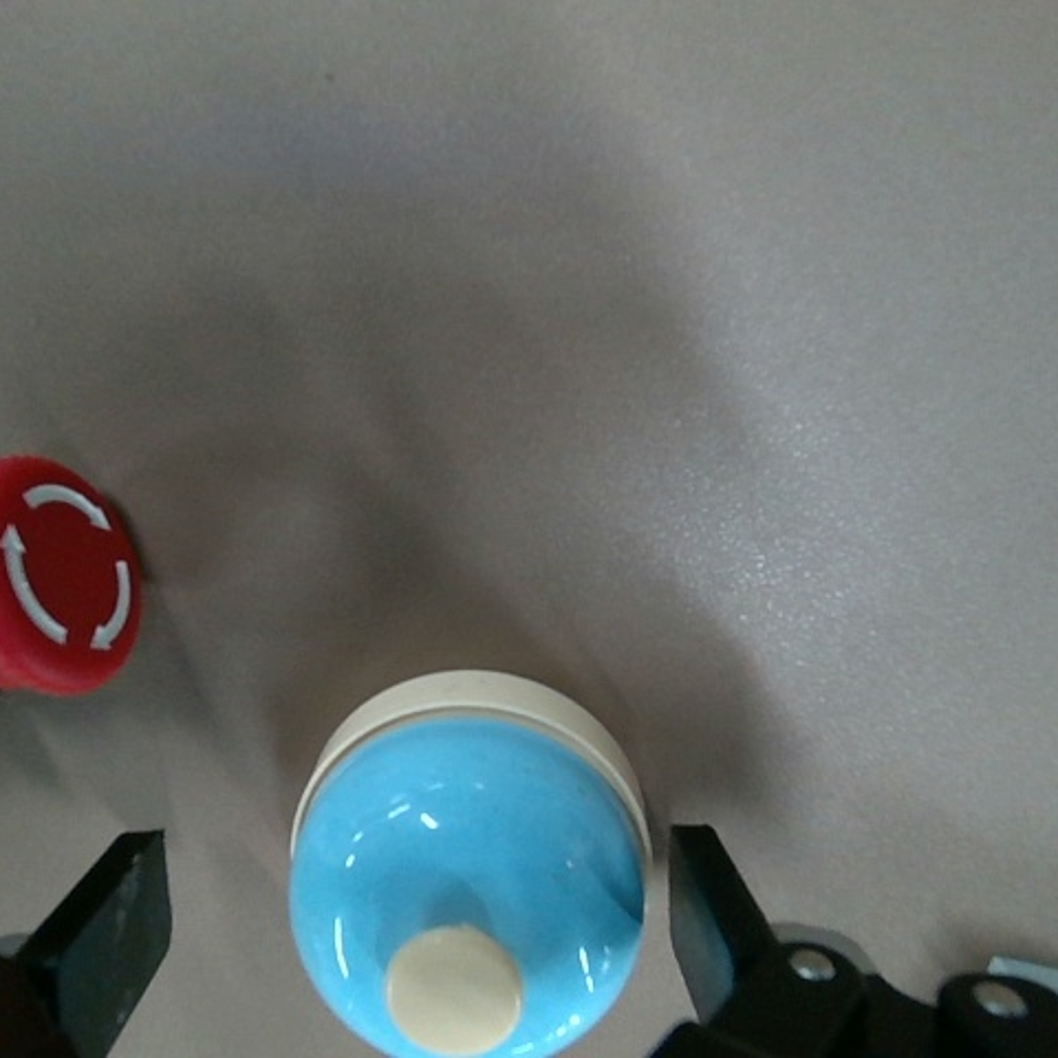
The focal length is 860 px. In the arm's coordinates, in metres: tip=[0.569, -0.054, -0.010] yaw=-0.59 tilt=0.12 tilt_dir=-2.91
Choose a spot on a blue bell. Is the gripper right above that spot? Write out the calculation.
Blue bell: pixel (470, 871)
Where the gripper would land: (418, 843)
Offset right in the image ~ 0.013 m
Offset up in the image ~ 0.018 m (as if seen from straight overhead; perspective puts the point's pixel below the landing spot)
Image right, in the arm's axes = (cos(yaw), sin(yaw)) = (cos(-0.59), sin(-0.59)) = (0.831, -0.556)
Image up, in the arm's axes = (-sin(yaw), cos(yaw)) = (0.556, 0.831)
Move = offset right * image right + offset up * image up = 0.013 * (0.831, -0.556) + 0.018 * (0.556, 0.831) = (0.021, 0.008) m
New position = tip + move = (0.569, -0.054) + (0.021, 0.008) = (0.590, -0.046) m
Length of the move = sqrt(0.021**2 + 0.008**2) = 0.022 m
Lined up (within 0.02 m)? 0.022 >= 0.02, so no
